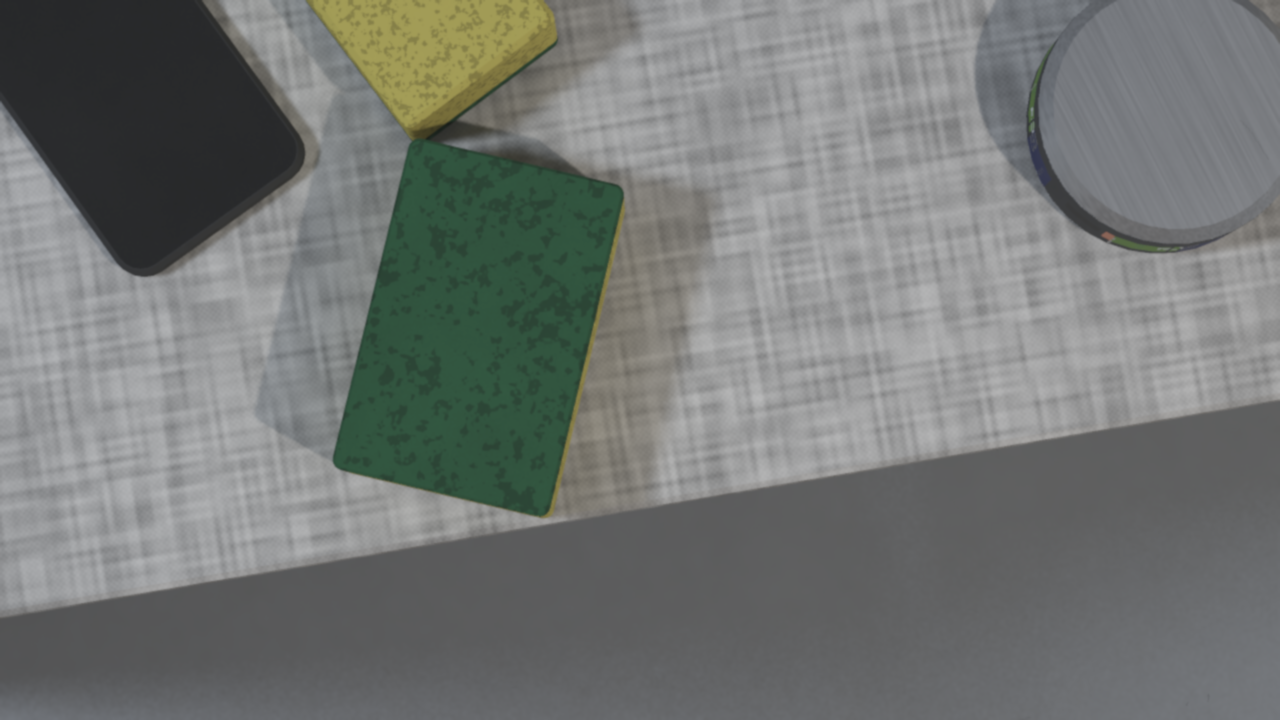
Euclidean distance the can located at (1159, 121) to the sponge located at (480, 328) = 22.2 centimeters.
distance from the point at (1180, 43) to the point at (694, 301) = 17.4 centimeters.
depth reading for the sponge located at (480, 328) = 79.9 centimeters.
sensor-to-point at (607, 231) distance = 80.1 centimeters.
the can located at (1159, 121) camera distance = 80.8 centimeters.
